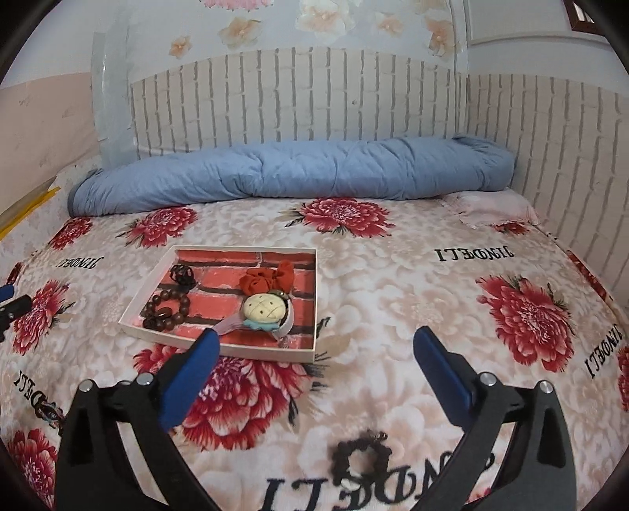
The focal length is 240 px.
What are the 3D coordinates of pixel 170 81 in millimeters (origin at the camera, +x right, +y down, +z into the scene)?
(-736, -898, 815)

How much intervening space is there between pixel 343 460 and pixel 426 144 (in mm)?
974

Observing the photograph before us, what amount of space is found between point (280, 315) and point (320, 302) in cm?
10.5

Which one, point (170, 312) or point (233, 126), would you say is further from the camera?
point (233, 126)

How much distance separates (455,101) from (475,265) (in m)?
1.057

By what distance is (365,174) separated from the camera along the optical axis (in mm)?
759

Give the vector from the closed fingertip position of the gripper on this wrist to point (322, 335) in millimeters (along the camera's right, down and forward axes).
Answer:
(9, 81, 226)

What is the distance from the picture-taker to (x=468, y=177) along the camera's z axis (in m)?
0.708

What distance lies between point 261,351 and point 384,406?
0.175m

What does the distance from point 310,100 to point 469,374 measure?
1203mm

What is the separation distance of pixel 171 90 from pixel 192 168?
0.602 metres

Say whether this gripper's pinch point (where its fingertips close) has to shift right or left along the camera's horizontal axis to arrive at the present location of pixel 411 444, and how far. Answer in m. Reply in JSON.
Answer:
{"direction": "right", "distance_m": 0.111}

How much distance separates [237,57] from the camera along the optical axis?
2.649 ft

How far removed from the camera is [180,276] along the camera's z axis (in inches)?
15.96

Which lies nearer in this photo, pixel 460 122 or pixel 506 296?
pixel 506 296

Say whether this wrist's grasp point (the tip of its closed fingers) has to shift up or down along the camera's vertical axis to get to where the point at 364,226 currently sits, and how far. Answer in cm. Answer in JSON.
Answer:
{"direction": "up", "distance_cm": 12.0}

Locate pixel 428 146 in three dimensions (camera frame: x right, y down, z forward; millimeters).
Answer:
(430, -426, 781)

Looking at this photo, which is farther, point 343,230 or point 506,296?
point 343,230

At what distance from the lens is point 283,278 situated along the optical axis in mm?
402

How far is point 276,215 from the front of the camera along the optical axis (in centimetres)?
68.8

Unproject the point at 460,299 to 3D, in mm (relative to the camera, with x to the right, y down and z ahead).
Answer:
(279, 80, 399)

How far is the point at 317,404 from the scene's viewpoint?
0.865 feet

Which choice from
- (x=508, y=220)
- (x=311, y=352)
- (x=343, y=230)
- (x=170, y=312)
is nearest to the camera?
(x=311, y=352)

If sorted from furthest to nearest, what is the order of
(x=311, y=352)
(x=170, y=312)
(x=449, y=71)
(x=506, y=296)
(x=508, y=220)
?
(x=449, y=71) → (x=508, y=220) → (x=506, y=296) → (x=170, y=312) → (x=311, y=352)

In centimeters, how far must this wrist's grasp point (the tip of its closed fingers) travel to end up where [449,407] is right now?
8.1

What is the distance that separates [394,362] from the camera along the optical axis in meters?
0.304

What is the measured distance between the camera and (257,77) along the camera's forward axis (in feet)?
2.901
